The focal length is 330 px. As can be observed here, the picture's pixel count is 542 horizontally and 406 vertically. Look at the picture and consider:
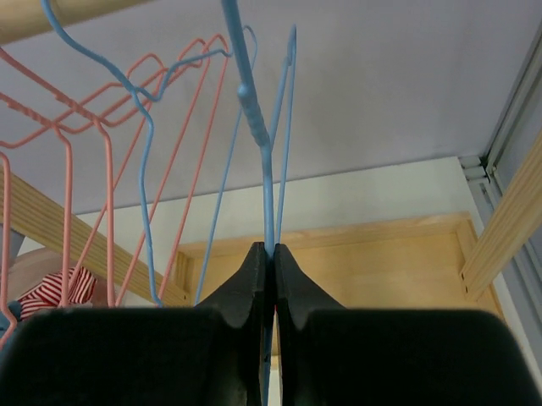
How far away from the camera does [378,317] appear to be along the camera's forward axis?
0.110 ft

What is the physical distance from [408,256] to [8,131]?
0.791 m

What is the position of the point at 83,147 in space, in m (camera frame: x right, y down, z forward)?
(-0.386, -0.120, 0.665)

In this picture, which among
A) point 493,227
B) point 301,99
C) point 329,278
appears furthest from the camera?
point 329,278

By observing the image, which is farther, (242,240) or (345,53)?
(242,240)

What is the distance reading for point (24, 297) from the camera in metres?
0.643

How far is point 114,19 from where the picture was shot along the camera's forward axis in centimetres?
44.5

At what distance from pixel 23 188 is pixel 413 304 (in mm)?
580

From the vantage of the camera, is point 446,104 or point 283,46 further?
point 446,104

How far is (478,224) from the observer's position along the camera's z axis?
2.007 ft

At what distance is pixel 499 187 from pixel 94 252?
2.401ft

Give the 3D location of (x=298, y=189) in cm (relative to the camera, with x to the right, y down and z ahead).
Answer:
(5.5, -4.0, 75.3)

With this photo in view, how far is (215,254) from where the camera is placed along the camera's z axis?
2.291 feet

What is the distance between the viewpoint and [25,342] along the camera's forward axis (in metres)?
0.032

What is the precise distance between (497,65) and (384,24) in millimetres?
211

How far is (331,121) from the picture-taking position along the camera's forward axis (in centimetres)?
61.5

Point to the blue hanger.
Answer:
(268, 186)

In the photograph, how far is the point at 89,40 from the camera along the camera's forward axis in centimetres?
46.9
